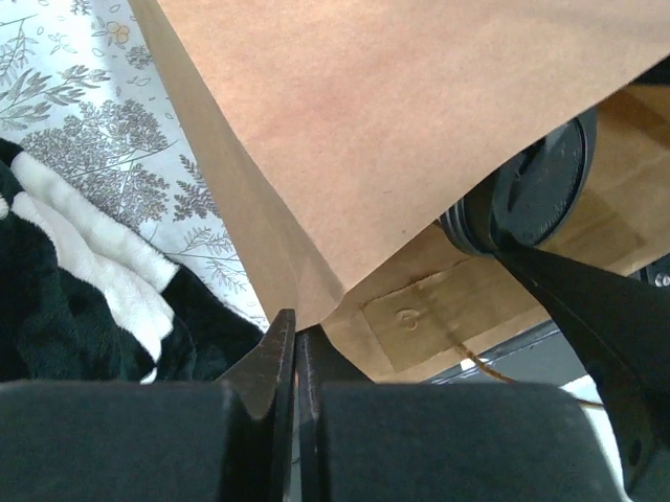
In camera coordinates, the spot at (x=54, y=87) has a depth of 32.9 cm.
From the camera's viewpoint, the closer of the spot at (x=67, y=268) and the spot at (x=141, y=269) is the spot at (x=67, y=268).
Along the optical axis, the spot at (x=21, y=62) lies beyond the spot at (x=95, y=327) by 5.8 cm.
